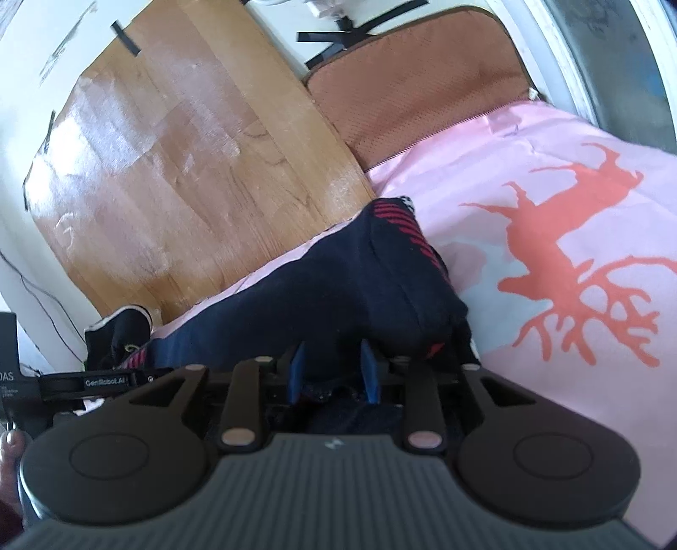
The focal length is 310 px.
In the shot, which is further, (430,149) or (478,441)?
(430,149)

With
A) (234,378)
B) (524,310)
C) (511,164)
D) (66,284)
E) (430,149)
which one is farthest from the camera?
(66,284)

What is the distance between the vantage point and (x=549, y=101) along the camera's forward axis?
1.113 feet

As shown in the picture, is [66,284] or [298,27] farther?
[66,284]

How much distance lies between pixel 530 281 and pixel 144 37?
25.81 inches

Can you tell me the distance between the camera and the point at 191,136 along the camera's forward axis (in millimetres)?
431

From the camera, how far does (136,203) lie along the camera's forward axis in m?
0.50

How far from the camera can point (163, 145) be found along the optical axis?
441 mm

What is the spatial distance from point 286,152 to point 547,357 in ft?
1.36

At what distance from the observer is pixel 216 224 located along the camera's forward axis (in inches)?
19.59

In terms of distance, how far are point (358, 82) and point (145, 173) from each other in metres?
0.39

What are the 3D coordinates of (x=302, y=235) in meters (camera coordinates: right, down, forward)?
(-0.049, -0.062, 0.483)

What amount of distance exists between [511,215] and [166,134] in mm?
506

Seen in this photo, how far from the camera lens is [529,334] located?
14.0 centimetres

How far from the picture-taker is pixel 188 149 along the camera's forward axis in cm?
44.0

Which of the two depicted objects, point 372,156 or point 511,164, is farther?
point 372,156

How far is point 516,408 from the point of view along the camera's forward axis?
0.200ft

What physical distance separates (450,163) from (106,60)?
0.66 meters

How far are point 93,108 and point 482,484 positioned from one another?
73.9cm

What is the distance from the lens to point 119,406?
58mm

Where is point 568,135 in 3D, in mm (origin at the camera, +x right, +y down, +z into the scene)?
(299, -180, 291)

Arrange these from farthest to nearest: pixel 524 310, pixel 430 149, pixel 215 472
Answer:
pixel 430 149 > pixel 524 310 > pixel 215 472

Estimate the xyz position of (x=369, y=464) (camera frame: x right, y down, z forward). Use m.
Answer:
(0.006, 0.034, 0.050)
